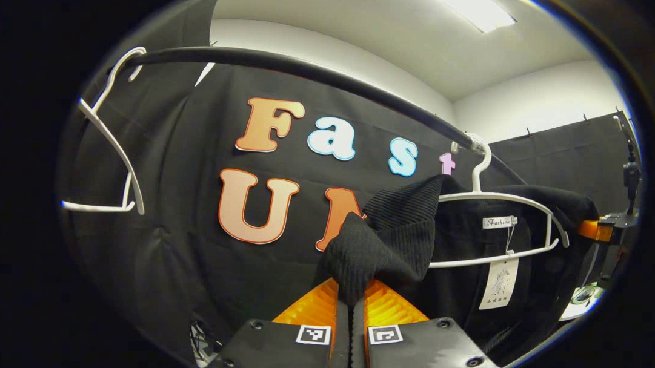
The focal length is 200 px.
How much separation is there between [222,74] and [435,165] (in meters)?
1.333

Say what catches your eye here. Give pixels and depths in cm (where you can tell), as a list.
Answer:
- white hanger (497, 195)
- black rail (302, 69): 12.8 cm
- black knit garment (400, 236)

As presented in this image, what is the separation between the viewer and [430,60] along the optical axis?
65.35 inches

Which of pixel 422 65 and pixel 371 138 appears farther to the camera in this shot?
pixel 422 65

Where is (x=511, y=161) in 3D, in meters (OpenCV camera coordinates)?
(1.206, -0.171, 0.846)

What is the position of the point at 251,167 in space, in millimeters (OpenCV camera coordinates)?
(-303, -73, 722)

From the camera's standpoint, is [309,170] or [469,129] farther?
[469,129]

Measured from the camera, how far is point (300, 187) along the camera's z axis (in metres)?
0.757

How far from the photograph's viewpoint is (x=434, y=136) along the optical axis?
3.295ft

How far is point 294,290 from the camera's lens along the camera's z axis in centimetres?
66.0

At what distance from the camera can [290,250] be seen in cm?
69.7

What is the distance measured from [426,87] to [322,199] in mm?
2306

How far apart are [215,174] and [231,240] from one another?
297 mm

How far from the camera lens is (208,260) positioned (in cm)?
61.0

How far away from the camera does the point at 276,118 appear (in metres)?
0.829

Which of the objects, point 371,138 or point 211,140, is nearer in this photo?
point 211,140

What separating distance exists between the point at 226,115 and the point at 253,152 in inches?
10.25

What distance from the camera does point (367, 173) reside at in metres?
0.860
